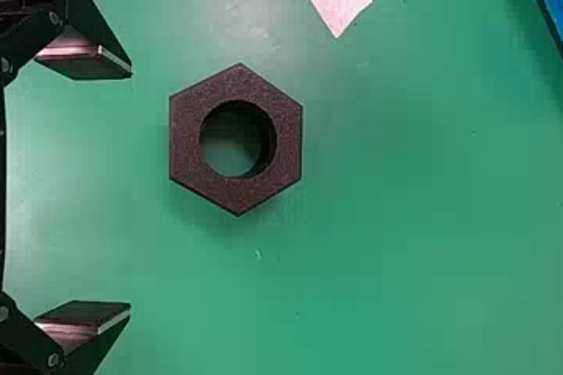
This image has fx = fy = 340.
Question: Hey, how wide's the nut at (235, 89)?
Answer: 83 mm

Question: Depth estimate for the nut at (235, 89), please.
Answer: 215 mm

